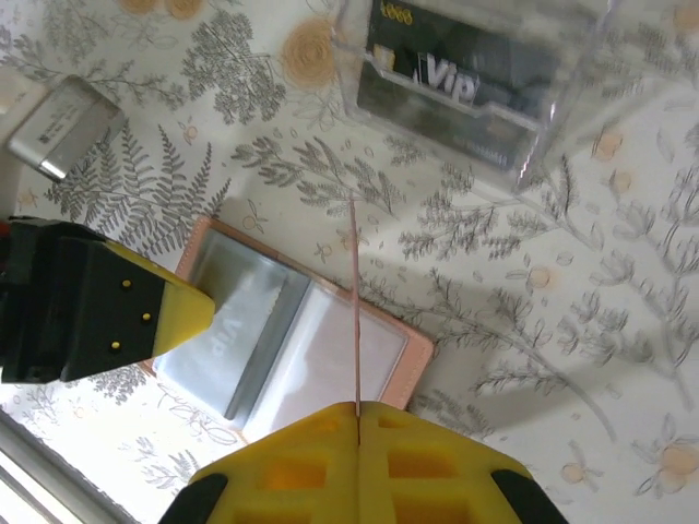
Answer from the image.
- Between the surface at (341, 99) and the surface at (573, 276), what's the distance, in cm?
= 15.1
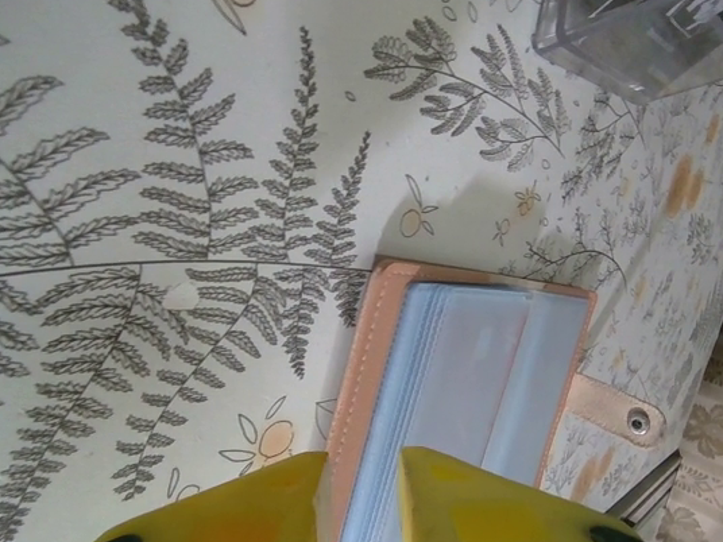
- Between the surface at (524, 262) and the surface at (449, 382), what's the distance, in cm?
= 6.7
